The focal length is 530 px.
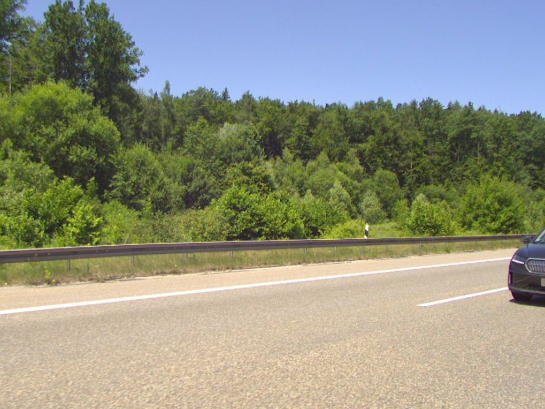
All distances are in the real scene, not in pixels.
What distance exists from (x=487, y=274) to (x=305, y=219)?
23.6 m

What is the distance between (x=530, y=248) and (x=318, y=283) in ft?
14.1

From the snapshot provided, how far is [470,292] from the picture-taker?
11.8 metres

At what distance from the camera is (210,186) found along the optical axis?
54342 millimetres

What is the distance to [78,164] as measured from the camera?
4048 cm

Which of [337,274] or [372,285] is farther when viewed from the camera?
[337,274]

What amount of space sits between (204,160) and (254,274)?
4321cm

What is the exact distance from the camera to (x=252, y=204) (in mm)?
34560

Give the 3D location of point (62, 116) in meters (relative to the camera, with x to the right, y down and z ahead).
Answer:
(-16.97, -6.83, 41.15)

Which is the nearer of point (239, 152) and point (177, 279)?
point (177, 279)

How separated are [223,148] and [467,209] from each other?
82.5ft

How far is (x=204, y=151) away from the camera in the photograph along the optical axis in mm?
58100

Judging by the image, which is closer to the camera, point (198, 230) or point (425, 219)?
point (198, 230)

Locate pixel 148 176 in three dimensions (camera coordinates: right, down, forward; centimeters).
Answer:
(-1196, -258, 4999)

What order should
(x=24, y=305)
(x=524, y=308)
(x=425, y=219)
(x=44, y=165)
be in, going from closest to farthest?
(x=24, y=305) → (x=524, y=308) → (x=44, y=165) → (x=425, y=219)

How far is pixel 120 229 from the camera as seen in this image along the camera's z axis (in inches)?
1191

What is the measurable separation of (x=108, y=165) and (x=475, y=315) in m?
37.6

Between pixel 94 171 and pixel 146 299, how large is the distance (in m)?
34.3

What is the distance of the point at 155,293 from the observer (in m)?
10.5

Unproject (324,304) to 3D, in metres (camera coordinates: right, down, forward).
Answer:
(0.90, 1.72, 9.72)

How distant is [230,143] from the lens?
58.7 meters

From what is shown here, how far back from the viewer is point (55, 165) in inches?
1568

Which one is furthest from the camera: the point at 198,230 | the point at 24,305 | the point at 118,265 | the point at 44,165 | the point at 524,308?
the point at 44,165
